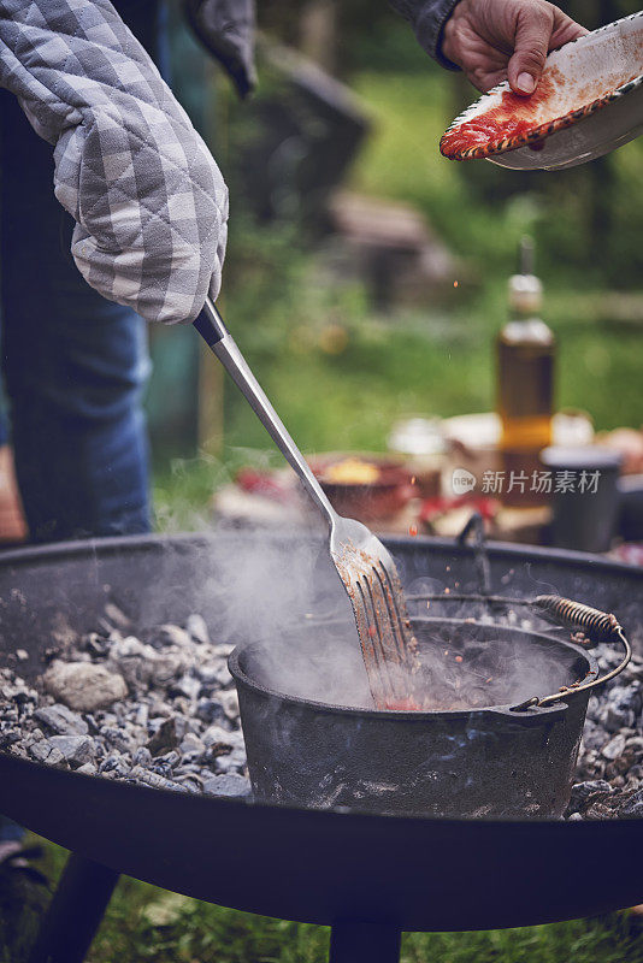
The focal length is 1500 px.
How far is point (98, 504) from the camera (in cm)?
143.3
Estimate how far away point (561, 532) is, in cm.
162.1
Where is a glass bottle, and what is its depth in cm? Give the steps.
Location: (525, 380)
Opposite edges: (523, 503), (528, 238)
Apparent size = √((528 − 523)² + (503 − 238)²) = 265 px
Physical size ≈ 30.7 cm
Depth = focal length × physical size ÷ apparent size = 1500 × 30.7 ÷ 265 = 173.8 cm
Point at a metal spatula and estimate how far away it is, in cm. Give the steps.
Location: (346, 542)
Opposite edges: (208, 300), (411, 704)
Apparent size = √((411 − 208)² + (704 − 300)²) = 452 px
Physical size ≈ 32.3 cm
Depth = focal length × physical size ÷ apparent size = 1500 × 32.3 ÷ 452 = 107.2 cm
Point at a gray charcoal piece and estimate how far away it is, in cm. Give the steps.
Location: (83, 685)
Opposite edges: (43, 679), (127, 692)
Apparent size = √((127 − 43)² + (692 − 679)²) = 85 px
Physical size ≈ 6.7 cm
Depth = focal length × physical size ÷ apparent size = 1500 × 6.7 ÷ 85 = 118.2 cm
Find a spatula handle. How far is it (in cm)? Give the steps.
Location: (258, 400)
Opposite edges: (202, 311), (332, 520)
Apparent size = √((332 − 202)² + (520 − 311)²) = 246 px
Physical size ≈ 17.6 cm
Depth = focal length × physical size ÷ apparent size = 1500 × 17.6 ÷ 246 = 107.3 cm
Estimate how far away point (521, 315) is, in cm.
173.8
